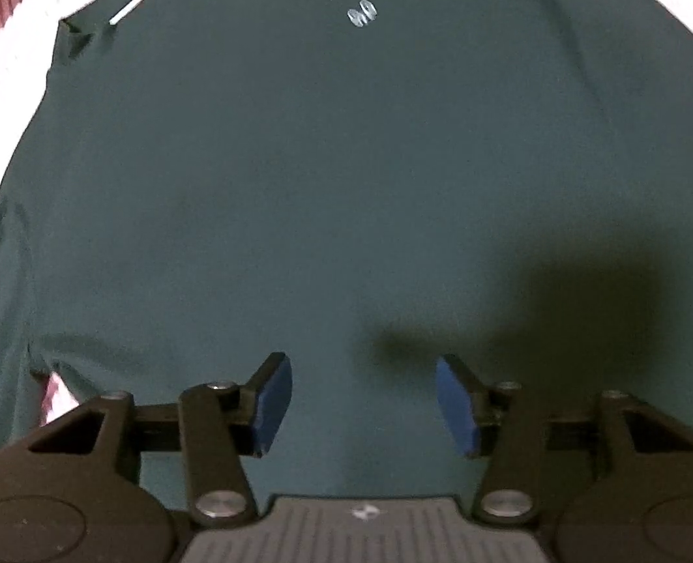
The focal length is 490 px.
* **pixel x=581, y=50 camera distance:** 9.5 in
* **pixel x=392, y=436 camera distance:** 10.4 in
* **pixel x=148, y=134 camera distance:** 12.7 in
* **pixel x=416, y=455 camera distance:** 10.2 in
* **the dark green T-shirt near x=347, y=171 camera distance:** 10.9 in
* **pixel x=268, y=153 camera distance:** 11.5 in
